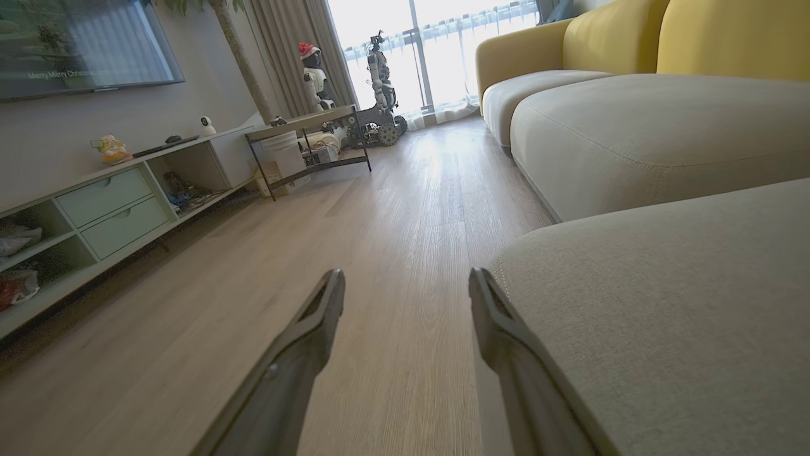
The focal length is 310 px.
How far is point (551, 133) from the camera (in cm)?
86.6
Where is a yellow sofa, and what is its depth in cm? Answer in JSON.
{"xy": [607, 44], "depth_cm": 153.3}
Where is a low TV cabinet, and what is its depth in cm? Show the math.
Pixel: (113, 202)
Edge pixels: (90, 174), (137, 250)
Apparent span = √((137 - 90)² + (250 - 174)²) = 89 px
Actual span ≈ 36.7 cm
Depth = focal length · actual span / apparent span = 310 · 36.7 / 89 = 127.8 cm
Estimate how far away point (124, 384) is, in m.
0.814
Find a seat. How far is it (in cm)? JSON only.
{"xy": [664, 304], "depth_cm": 20.6}
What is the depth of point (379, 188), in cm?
181.1
